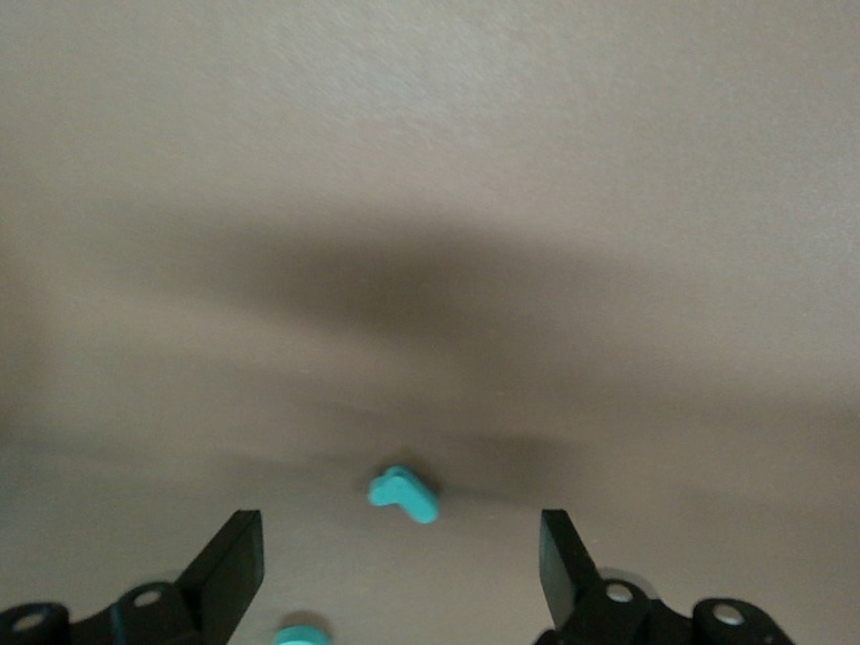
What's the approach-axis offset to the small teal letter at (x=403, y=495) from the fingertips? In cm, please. 3.4cm
